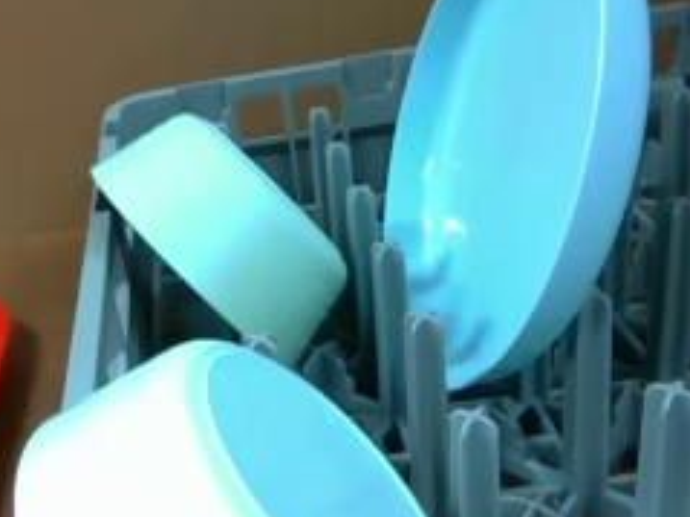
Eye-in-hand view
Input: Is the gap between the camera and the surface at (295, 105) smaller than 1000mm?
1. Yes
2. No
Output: 1. Yes
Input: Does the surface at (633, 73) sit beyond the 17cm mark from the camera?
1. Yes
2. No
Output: 1. Yes
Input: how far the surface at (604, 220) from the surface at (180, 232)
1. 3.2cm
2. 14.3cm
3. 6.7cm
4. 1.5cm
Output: 2. 14.3cm
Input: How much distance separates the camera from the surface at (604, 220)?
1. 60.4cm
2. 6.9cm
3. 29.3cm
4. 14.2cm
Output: 3. 29.3cm
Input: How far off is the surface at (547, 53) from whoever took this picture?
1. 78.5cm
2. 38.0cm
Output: 2. 38.0cm
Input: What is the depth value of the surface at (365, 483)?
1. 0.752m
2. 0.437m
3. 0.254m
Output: 3. 0.254m
